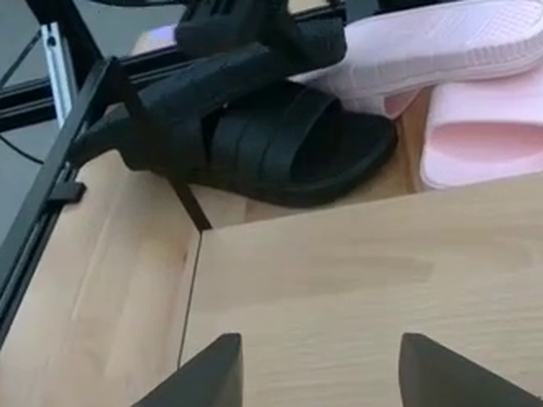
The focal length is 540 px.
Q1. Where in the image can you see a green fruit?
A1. I can't answer that: there isn't a green fruit in the photo.

